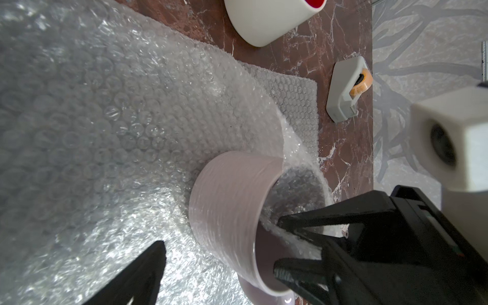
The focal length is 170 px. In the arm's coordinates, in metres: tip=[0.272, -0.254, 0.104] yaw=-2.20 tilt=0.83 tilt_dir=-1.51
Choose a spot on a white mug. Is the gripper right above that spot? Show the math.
White mug: at (261, 19)
Going straight down, the gripper lands at: (182, 209)
Error right in the image ≈ 0.065 m
Error up in the image ≈ 0.179 m
Image right, in the arm's axes = (cos(yaw), sin(yaw)) = (cos(-2.20), sin(-2.20)) = (-0.589, -0.808)
Image up, in the arm's axes = (-sin(yaw), cos(yaw)) = (0.808, -0.589)
Move = error right * image right + error up * image up = 0.065 * (-0.589, -0.808) + 0.179 * (0.808, -0.589) = (0.106, -0.158) m
Target = tip + move = (0.272, -0.254) + (0.106, -0.158) = (0.378, -0.412) m
Distance to move = sqrt(0.106^2 + (-0.158)^2) = 0.190 m
Lined up (within 0.02 m)? 0.190 >= 0.02, so no
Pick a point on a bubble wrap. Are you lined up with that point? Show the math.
Bubble wrap: at (126, 102)
Going straight down, the gripper lands at: (182, 209)
Error right in the image ≈ -0.046 m
Error up in the image ≈ 0.088 m
Image right, in the arm's axes = (cos(yaw), sin(yaw)) = (cos(-2.20), sin(-2.20)) = (-0.589, -0.808)
Image up, in the arm's axes = (-sin(yaw), cos(yaw)) = (0.808, -0.589)
Move = error right * image right + error up * image up = -0.046 * (-0.589, -0.808) + 0.088 * (0.808, -0.589) = (0.098, -0.015) m
Target = tip + move = (0.272, -0.254) + (0.098, -0.015) = (0.370, -0.269) m
Distance to move = sqrt(0.098^2 + (-0.015)^2) = 0.099 m
Lined up (within 0.02 m)? 0.099 >= 0.02, so no
